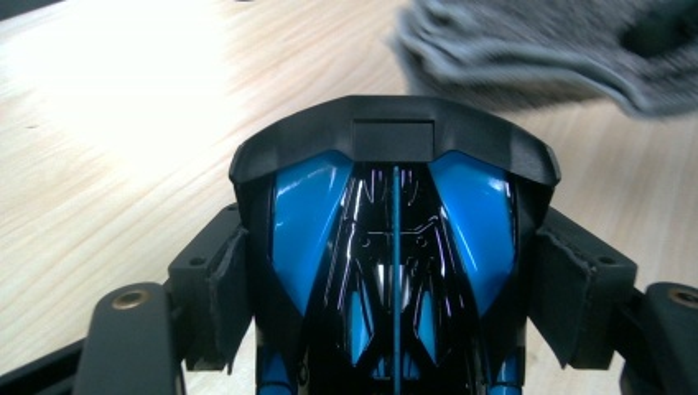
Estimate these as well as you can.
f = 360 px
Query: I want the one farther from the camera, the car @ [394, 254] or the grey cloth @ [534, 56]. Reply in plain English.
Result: Out of the car @ [394, 254] and the grey cloth @ [534, 56], the one further from the camera is the grey cloth.
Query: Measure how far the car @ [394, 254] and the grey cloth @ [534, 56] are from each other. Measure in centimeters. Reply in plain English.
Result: The segment joining the car @ [394, 254] and the grey cloth @ [534, 56] has a length of 12.1 centimeters.
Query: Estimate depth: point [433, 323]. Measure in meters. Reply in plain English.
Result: From the lens, point [433, 323] is about 0.072 meters away.
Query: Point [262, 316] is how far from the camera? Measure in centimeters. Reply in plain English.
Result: Point [262, 316] is at a depth of 7.5 centimeters.
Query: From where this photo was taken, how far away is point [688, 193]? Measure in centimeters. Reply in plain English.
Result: Point [688, 193] is at a depth of 25.4 centimeters.
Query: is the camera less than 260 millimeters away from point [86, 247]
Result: yes
